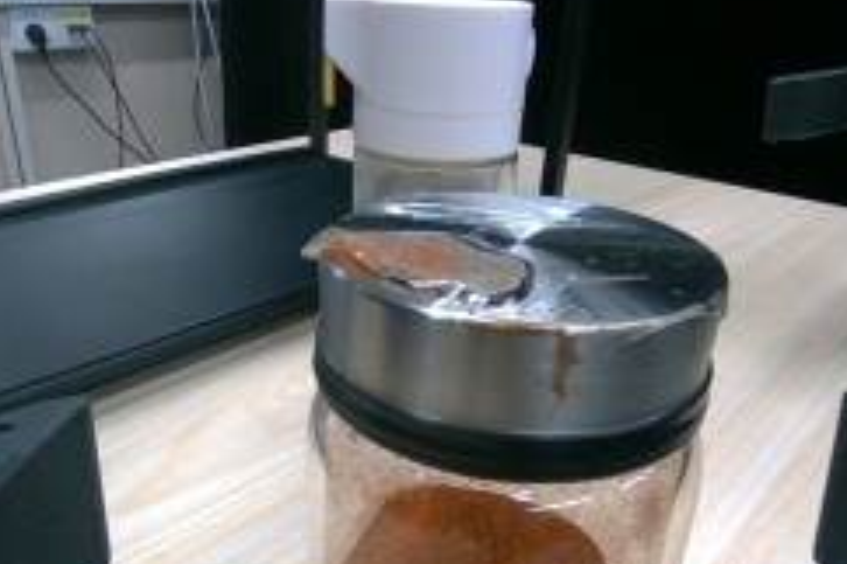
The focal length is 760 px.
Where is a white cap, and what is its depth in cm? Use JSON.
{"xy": [432, 50], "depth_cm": 22.9}
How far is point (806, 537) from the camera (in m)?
0.226
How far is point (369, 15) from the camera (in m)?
0.229
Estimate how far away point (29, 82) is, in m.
1.513
